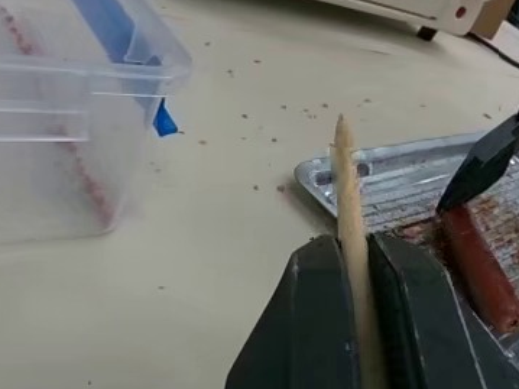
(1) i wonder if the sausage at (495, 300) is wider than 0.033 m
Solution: no
